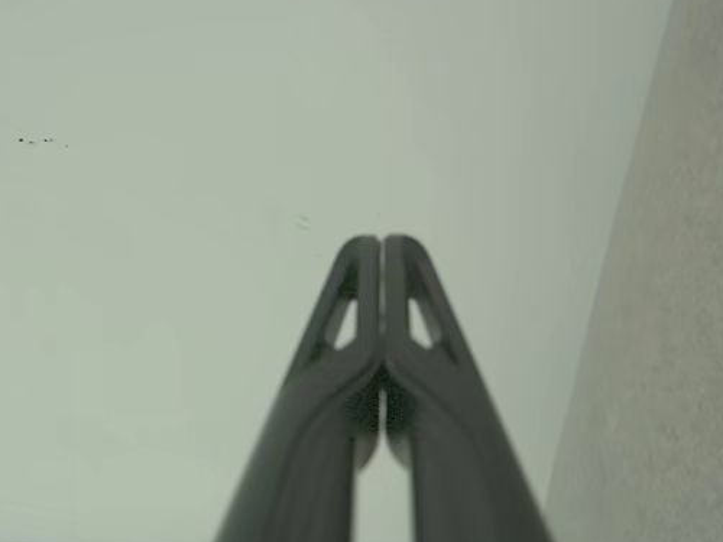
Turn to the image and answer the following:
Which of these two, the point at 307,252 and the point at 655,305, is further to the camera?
the point at 307,252

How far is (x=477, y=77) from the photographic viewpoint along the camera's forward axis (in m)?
0.598

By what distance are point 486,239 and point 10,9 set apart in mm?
480

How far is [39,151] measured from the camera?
2.204ft

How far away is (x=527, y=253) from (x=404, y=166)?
162 mm

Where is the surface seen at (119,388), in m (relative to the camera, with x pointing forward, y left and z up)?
(0.857, 0.286, -0.136)

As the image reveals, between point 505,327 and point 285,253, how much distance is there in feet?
0.849

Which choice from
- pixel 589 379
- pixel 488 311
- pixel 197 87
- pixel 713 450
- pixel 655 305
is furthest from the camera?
pixel 488 311

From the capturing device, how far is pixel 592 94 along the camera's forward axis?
23.65 inches

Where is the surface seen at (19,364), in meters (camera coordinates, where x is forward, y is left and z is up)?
(0.854, 0.403, -0.109)

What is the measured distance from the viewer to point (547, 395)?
86.2 centimetres

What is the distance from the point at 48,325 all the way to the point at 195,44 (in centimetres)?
38.9

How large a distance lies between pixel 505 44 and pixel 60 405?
2.206 ft

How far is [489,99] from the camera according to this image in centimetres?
61.1

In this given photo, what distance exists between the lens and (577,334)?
0.780 meters

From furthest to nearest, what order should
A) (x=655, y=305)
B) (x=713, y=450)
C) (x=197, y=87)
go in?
1. (x=197, y=87)
2. (x=655, y=305)
3. (x=713, y=450)

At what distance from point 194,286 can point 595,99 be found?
45.0cm

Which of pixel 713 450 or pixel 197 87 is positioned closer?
pixel 713 450

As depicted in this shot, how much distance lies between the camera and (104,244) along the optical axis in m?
0.743

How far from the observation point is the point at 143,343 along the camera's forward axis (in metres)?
0.814

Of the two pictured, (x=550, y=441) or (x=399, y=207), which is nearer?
(x=399, y=207)

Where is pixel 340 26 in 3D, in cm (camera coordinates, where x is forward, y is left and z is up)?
(57.7, 1.8, 20.4)

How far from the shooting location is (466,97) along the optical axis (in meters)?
0.612
